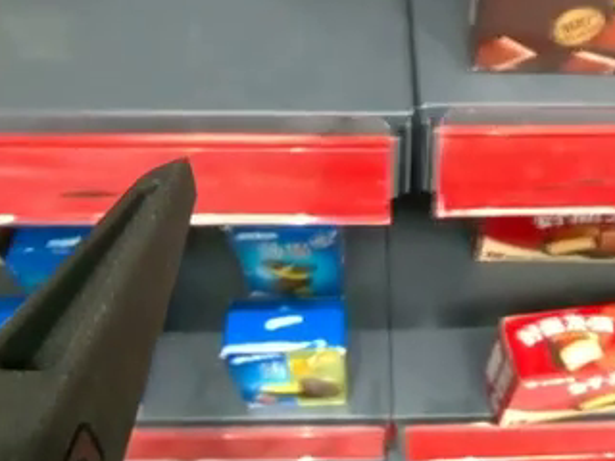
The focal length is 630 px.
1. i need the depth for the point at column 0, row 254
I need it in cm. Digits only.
65.0
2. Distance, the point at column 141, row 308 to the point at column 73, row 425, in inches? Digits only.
1.0
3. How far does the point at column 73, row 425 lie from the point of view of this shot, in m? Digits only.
0.082
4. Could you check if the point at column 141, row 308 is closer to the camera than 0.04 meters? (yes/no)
no
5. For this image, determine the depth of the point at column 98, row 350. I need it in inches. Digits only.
3.5
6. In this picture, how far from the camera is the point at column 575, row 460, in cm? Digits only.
58.2
